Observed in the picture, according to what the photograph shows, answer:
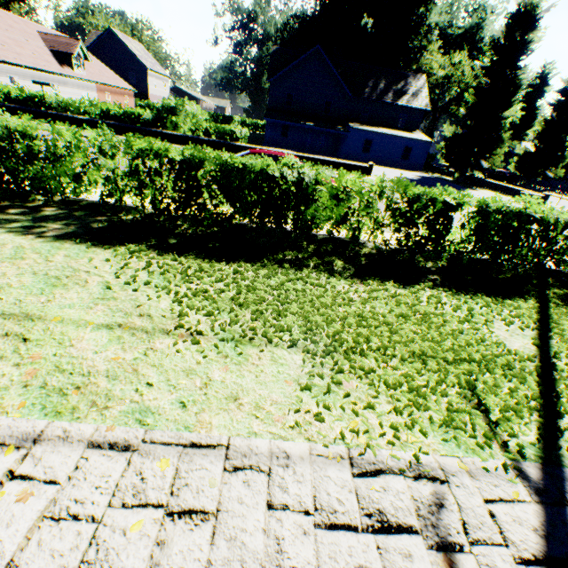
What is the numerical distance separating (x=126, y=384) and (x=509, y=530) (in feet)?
11.9

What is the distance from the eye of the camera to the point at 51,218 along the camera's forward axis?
20.4ft

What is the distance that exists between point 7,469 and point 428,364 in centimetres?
441

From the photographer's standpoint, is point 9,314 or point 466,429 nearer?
point 466,429

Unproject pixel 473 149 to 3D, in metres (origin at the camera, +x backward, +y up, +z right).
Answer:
(-27.80, 13.16, 18.55)

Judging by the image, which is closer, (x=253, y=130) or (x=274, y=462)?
(x=274, y=462)

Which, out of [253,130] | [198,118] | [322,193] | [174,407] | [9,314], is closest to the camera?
[174,407]

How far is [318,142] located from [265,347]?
4052 cm

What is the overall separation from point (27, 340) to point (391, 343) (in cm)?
457

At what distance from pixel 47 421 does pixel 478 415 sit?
440 centimetres

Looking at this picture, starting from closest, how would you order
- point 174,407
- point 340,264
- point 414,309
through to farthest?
point 174,407 < point 414,309 < point 340,264

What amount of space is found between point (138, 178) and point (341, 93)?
38.2 meters

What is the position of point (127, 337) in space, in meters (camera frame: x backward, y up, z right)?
(-3.50, -0.66, -1.93)

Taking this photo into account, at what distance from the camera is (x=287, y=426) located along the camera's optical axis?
9.19 ft

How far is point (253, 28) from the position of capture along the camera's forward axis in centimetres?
7175

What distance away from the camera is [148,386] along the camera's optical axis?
2949 mm

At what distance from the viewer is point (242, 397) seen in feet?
9.89

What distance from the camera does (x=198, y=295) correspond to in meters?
4.46

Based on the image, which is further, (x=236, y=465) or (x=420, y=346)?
(x=420, y=346)

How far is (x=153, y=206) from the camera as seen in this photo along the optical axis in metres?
6.48

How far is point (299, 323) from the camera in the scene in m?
4.18

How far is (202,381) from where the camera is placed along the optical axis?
3.11m

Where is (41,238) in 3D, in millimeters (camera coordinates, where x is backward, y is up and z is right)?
(-5371, 864, -4591)
